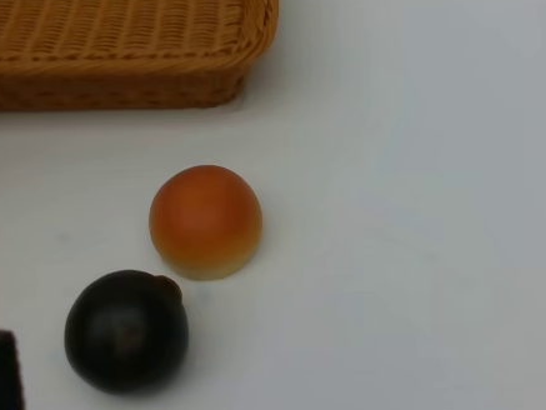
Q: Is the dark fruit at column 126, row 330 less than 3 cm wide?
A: no
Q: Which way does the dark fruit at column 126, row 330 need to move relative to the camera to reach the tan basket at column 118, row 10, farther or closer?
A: farther
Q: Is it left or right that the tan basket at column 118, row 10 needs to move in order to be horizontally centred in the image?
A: right
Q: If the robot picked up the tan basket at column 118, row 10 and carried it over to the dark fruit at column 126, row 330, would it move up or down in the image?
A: down
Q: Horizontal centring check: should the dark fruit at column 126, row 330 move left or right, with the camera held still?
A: right
